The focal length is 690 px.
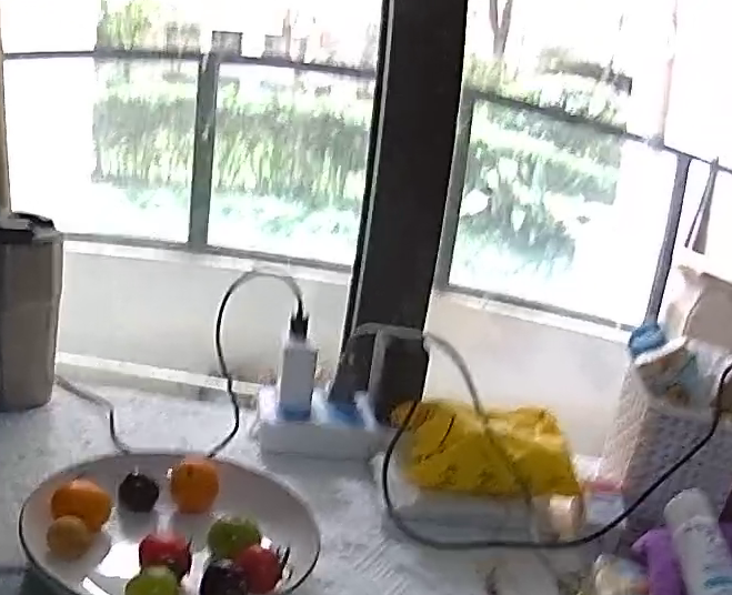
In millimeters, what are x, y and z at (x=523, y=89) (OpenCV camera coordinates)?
(525, -662, 2072)

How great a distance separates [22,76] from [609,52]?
1.838 meters

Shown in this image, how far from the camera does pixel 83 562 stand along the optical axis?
13.53 inches

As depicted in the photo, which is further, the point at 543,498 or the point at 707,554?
the point at 543,498

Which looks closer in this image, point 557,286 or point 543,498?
point 543,498

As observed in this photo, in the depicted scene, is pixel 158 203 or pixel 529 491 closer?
pixel 529 491

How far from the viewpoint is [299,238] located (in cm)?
207.8

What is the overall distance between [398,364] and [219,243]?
160.8cm

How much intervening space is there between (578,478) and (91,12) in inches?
72.93

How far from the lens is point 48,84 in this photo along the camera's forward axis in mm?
1899

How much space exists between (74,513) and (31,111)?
1.921 metres

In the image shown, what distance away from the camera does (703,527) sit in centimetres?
39.0

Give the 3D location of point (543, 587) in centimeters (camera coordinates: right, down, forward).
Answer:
(12.7, 18.0, 41.6)

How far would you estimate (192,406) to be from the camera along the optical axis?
58.2 centimetres

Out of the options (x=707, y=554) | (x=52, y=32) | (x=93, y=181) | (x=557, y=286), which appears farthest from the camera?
(x=557, y=286)

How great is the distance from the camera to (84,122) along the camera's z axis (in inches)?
76.54

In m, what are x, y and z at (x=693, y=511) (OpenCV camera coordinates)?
(0.225, 0.121, 0.402)

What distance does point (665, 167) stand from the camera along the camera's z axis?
6.851ft

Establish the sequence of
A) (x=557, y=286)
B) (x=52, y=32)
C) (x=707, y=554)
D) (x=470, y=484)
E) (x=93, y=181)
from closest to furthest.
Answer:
1. (x=707, y=554)
2. (x=470, y=484)
3. (x=52, y=32)
4. (x=93, y=181)
5. (x=557, y=286)

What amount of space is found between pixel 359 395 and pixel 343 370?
3.0cm

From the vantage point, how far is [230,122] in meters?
1.976

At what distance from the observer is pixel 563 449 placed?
0.492 metres

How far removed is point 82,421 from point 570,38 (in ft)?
6.598
